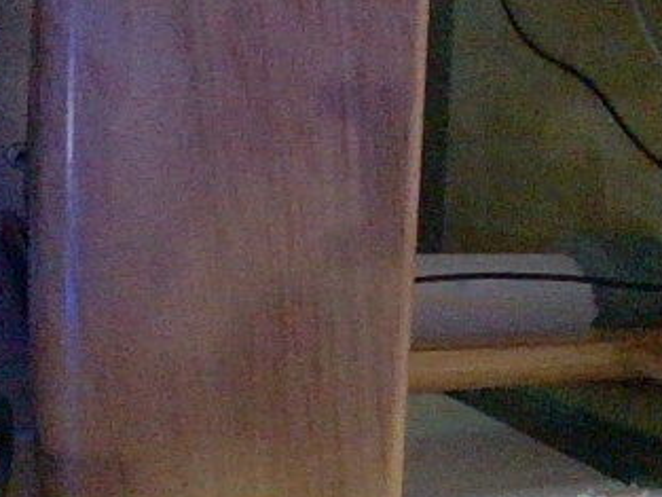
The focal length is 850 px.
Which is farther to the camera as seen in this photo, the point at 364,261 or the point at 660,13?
the point at 660,13

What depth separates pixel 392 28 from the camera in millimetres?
94

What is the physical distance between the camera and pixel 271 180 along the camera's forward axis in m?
0.092

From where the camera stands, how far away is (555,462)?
0.824 metres

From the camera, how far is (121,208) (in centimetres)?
8.7

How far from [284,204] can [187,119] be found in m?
0.014

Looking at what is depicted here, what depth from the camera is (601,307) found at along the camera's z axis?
83.4 cm

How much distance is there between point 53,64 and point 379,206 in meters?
0.038

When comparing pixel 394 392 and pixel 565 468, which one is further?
pixel 565 468

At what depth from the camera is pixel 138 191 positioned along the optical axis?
0.088 metres

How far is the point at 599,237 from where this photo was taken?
102.0 cm

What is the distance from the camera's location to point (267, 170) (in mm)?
92

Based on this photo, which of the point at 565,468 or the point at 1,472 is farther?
the point at 565,468

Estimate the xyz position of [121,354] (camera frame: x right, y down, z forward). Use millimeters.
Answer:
(-22, 11, 89)

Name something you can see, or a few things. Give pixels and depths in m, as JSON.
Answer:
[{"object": "wooden panel", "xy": [231, 149], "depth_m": 0.090}]

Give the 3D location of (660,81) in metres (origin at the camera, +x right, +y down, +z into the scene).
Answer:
(0.359, -0.183, 0.944)

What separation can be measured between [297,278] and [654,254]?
2.942ft

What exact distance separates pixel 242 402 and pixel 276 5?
4.4 centimetres
